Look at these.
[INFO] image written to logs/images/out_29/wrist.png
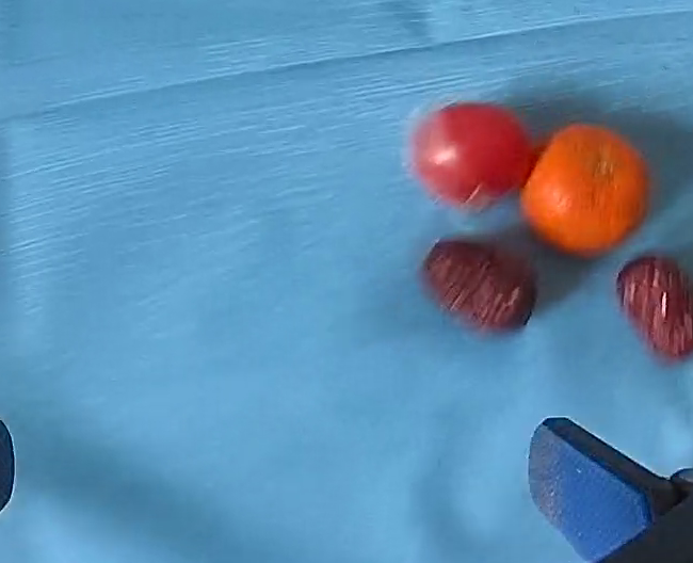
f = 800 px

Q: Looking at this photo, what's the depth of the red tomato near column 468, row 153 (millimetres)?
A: 208 mm
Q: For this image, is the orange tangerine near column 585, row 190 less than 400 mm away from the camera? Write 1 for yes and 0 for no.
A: 1
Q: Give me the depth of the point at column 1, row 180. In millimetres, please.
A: 216 mm
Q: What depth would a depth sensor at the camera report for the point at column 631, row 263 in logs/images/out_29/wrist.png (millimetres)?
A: 212 mm
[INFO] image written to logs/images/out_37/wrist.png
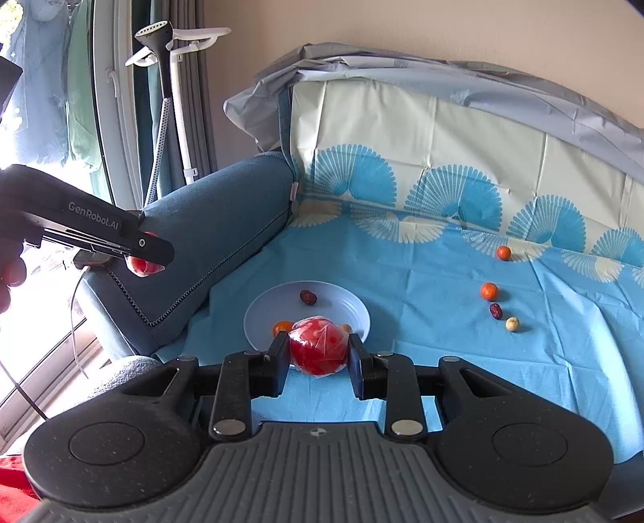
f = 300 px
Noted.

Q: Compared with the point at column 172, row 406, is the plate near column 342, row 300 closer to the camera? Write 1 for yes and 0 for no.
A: 0
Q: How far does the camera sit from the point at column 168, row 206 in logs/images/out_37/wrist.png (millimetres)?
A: 504 mm
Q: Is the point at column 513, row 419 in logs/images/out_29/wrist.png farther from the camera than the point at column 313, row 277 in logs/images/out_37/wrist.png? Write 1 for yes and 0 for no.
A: 0
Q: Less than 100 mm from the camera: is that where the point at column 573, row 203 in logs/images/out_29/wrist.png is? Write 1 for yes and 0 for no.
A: 0
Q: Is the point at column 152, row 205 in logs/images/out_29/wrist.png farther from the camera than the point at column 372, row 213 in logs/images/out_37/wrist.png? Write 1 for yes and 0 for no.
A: 0
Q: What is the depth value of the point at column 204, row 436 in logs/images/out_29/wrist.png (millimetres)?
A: 197 mm
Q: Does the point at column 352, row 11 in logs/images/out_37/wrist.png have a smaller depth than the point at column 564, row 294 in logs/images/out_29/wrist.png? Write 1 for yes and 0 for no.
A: 0
